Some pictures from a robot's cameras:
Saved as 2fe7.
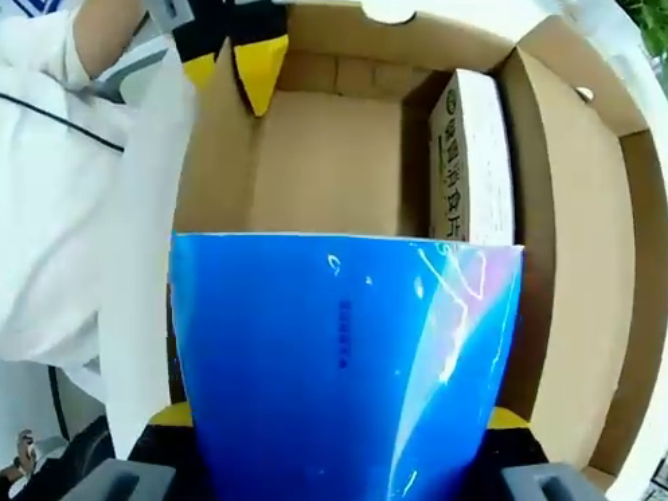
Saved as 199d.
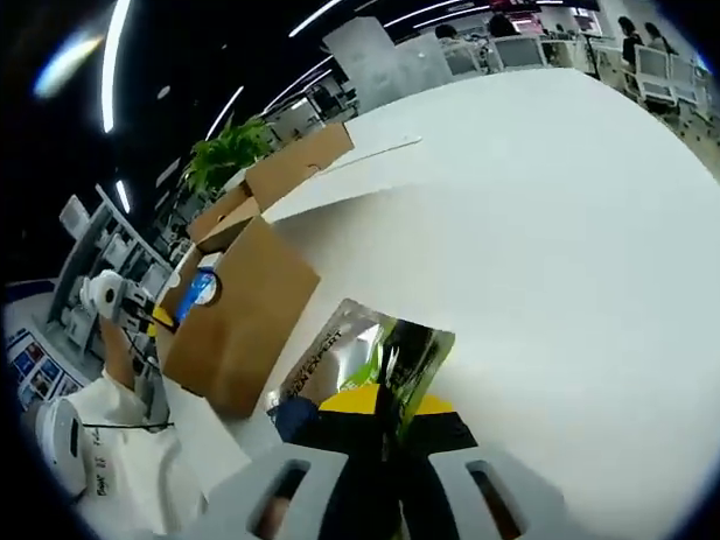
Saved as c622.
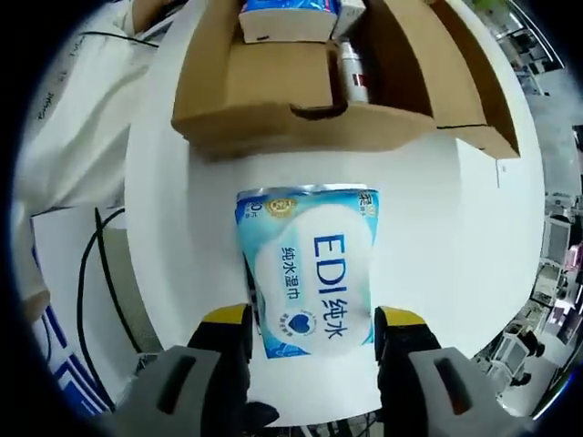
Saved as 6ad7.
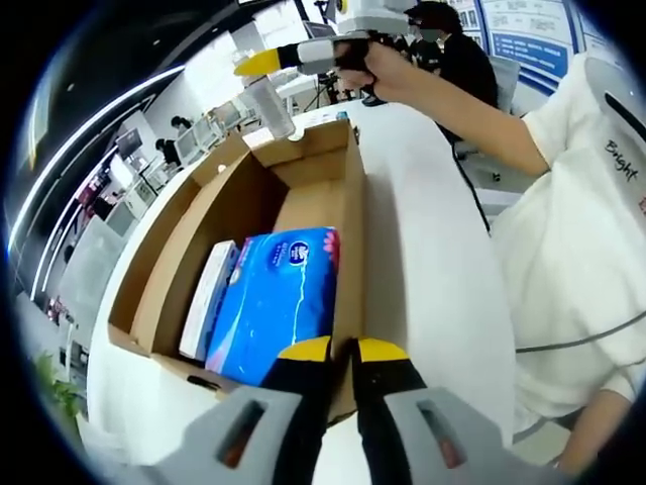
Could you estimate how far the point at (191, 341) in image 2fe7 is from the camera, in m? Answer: 0.061
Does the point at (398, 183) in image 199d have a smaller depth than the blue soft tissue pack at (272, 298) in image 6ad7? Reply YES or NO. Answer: NO.
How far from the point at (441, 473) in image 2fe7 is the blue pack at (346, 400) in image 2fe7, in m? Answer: 0.039
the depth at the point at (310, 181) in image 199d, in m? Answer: 0.535
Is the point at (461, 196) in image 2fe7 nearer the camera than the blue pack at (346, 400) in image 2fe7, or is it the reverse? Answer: blue pack at (346, 400) in image 2fe7
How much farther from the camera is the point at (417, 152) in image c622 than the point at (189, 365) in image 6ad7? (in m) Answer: 0.071
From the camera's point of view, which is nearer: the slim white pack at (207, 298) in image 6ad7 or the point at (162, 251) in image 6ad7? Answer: slim white pack at (207, 298) in image 6ad7
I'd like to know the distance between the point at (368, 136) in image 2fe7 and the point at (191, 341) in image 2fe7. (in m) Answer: 0.177
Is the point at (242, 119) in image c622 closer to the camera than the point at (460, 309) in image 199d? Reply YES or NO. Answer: YES.
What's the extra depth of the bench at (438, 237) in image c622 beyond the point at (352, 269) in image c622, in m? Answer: 0.091
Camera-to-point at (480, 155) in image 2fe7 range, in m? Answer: 0.124
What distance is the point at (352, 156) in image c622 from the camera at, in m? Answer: 0.179
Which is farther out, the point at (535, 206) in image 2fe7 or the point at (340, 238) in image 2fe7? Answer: point at (535, 206) in image 2fe7
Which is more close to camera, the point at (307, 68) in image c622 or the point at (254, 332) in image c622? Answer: point at (307, 68) in image c622
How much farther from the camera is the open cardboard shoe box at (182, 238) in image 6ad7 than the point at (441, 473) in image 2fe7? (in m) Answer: 0.141
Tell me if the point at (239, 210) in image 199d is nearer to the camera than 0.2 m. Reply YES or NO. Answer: NO.
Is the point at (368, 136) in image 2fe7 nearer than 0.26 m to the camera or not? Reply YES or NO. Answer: YES.
